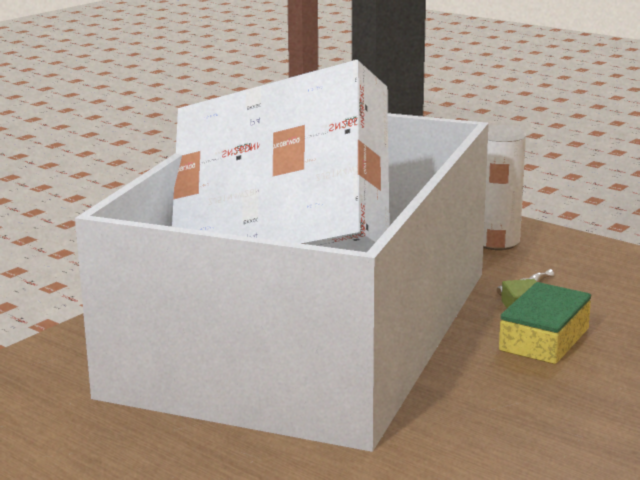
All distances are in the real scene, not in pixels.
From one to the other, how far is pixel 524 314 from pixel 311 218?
0.228 metres

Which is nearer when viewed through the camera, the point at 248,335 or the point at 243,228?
the point at 248,335

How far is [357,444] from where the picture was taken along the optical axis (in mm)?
993

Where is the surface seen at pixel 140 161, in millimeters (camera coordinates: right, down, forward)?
(-609, -266, 4152)

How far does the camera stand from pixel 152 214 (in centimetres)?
112.4

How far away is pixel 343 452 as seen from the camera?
3.248 ft

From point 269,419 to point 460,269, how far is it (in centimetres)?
29.6

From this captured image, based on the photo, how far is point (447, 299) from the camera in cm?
117.9

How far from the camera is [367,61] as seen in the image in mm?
4313

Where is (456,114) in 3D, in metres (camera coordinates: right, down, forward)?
(0.518, -0.477, 4.647)

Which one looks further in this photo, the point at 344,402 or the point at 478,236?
the point at 478,236

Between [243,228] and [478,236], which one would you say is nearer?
[243,228]

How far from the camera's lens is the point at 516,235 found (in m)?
1.381

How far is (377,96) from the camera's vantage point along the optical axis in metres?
1.120

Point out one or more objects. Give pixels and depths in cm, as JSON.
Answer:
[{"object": "can", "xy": [504, 187], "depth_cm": 135.1}, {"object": "box", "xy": [289, 161], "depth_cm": 109.9}]

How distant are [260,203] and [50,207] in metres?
2.752

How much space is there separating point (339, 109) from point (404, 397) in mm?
261

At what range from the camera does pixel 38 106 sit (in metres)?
4.804
